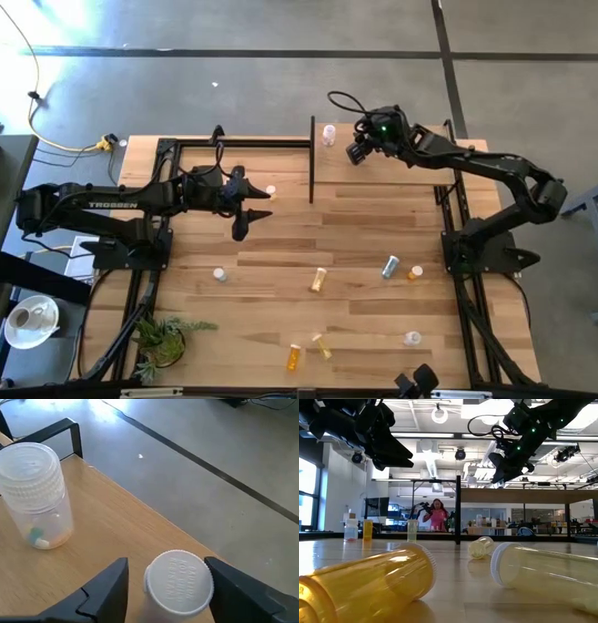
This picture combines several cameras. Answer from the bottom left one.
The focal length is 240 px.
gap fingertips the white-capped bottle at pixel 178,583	1.9 cm.
